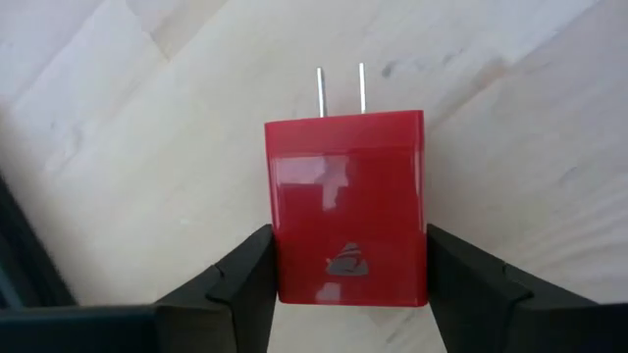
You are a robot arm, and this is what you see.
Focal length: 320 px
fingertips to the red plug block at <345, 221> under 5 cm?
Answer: Yes
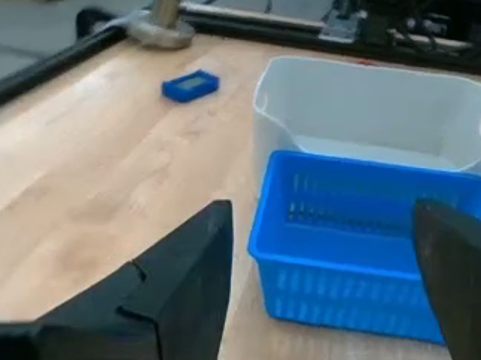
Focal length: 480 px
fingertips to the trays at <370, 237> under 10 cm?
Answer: No
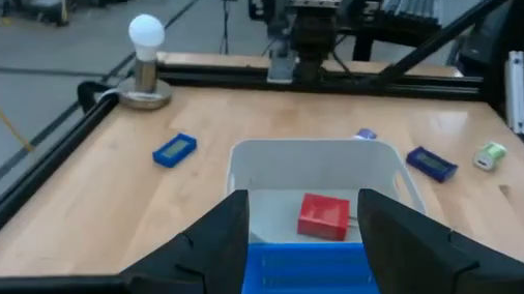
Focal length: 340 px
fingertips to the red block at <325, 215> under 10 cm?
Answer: No
